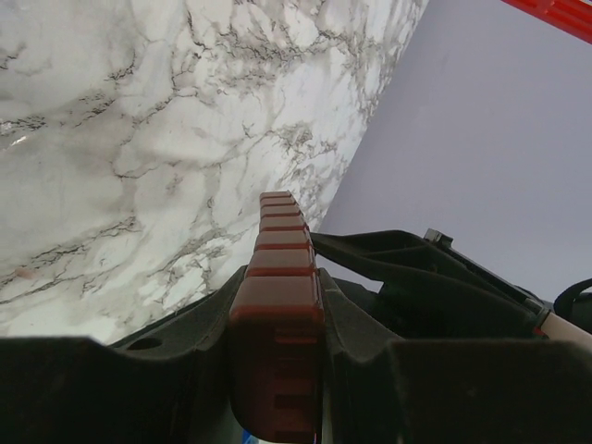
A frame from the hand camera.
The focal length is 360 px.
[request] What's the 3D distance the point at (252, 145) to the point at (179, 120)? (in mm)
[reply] Best guess: 109 millimeters.
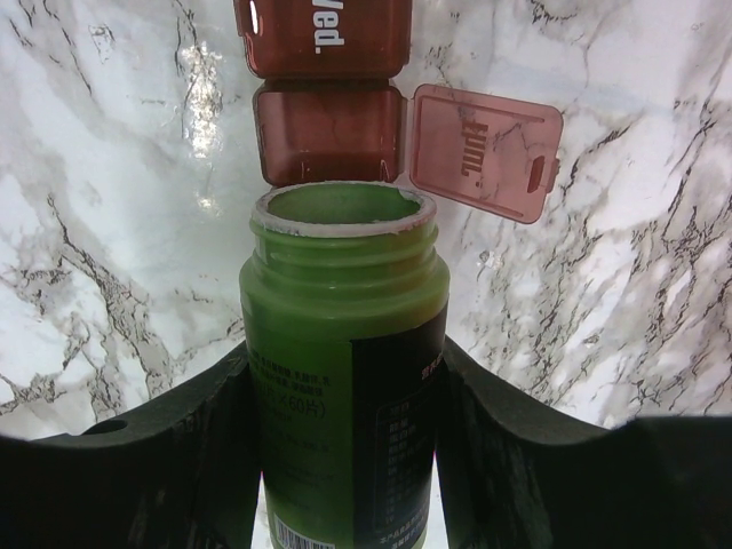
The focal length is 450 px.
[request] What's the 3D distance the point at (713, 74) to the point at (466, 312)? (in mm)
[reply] Best guess: 111 millimeters.
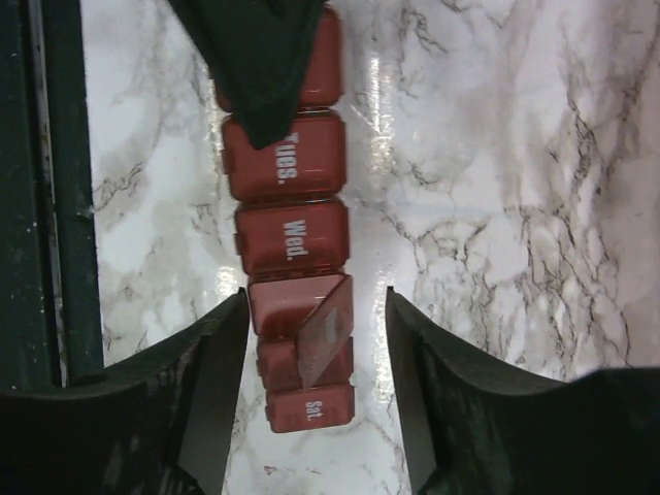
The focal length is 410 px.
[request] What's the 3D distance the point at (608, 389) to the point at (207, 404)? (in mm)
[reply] Best guess: 89 millimeters.
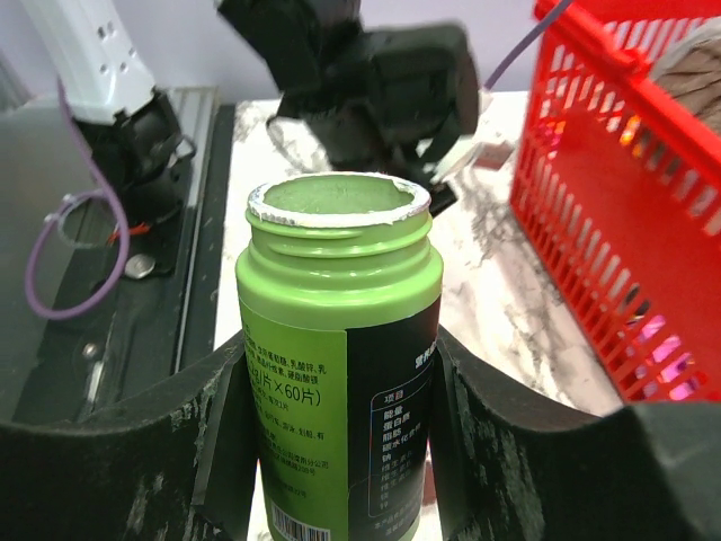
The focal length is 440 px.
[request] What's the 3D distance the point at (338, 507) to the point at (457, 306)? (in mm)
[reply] Best guess: 368 millimeters.
